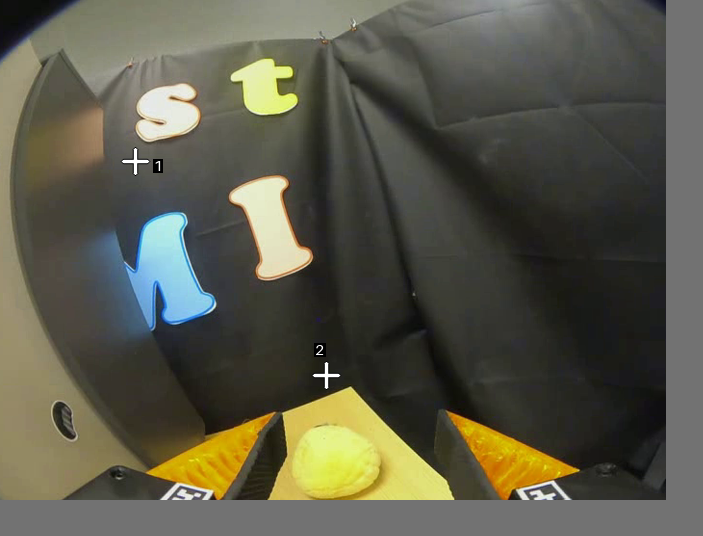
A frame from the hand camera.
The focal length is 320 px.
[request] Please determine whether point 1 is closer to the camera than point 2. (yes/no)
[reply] yes
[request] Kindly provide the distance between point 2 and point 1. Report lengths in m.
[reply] about 0.906 metres
